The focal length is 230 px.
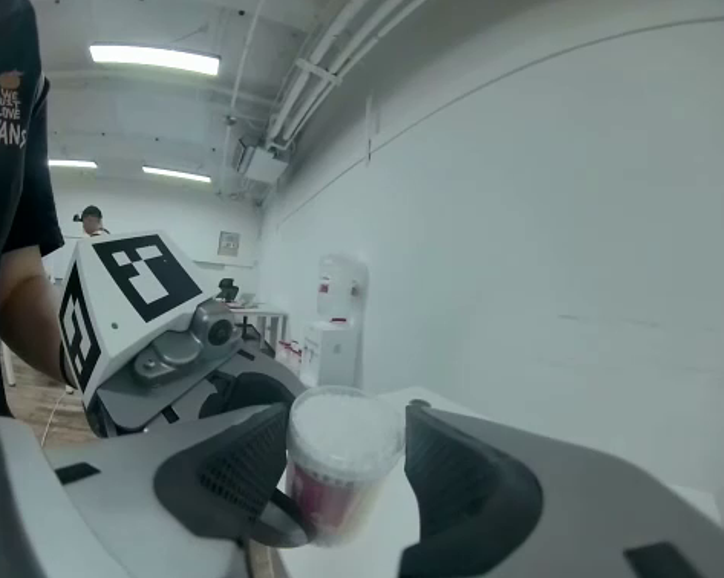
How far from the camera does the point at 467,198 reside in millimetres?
936

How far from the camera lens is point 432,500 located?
0.079m

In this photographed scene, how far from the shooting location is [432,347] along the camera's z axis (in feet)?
3.383

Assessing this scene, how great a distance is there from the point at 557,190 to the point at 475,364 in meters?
0.707

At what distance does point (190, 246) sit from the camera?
3.825 metres

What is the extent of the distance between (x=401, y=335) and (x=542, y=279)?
2.347 feet

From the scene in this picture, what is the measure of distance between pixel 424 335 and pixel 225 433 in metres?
1.078

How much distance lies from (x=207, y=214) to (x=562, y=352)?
17.246ft

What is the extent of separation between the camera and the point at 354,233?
65.67 inches

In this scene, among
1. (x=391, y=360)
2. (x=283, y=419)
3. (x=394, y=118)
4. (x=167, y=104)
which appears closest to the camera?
(x=283, y=419)

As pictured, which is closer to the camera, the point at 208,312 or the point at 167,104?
the point at 208,312

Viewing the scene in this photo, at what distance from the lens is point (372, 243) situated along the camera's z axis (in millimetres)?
1478

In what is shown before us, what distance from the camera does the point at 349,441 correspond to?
0.306 feet

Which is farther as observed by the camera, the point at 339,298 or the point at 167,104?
the point at 167,104

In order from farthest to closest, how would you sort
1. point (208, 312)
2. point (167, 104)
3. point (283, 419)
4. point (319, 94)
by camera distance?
point (167, 104) > point (319, 94) > point (208, 312) > point (283, 419)

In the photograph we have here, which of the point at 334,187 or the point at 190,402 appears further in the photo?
the point at 334,187

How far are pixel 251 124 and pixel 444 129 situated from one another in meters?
2.521

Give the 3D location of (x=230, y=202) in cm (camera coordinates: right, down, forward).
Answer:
(-267.3, -178.3, 417.0)

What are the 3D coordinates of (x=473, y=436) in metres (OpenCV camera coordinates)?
(0.041, 0.054, 0.072)

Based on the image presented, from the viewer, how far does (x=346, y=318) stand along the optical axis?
145.3cm

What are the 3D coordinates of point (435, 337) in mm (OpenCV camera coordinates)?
(336, 219, 1024)

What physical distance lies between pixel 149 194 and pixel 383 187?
4695 millimetres

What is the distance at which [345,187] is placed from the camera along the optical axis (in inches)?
72.68
